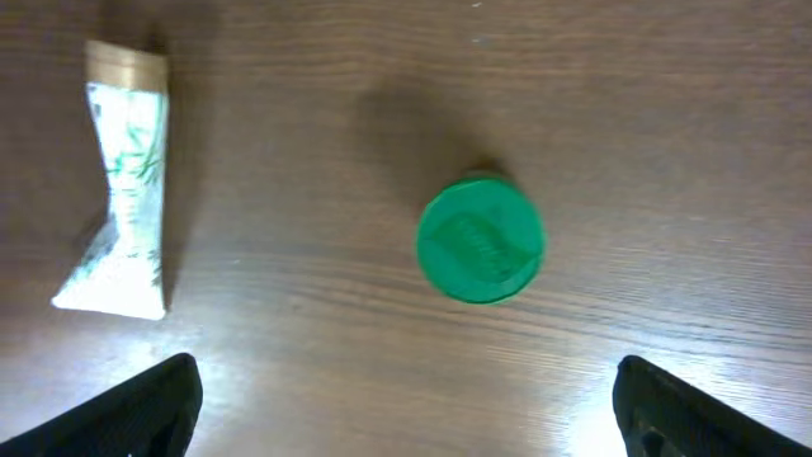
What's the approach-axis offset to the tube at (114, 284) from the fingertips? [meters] 0.19 meters
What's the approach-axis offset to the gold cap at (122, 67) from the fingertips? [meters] 0.21 meters
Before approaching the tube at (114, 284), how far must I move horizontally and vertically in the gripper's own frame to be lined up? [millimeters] Left 220 millimeters / down 97 millimeters
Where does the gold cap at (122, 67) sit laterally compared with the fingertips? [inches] Left 7 inches
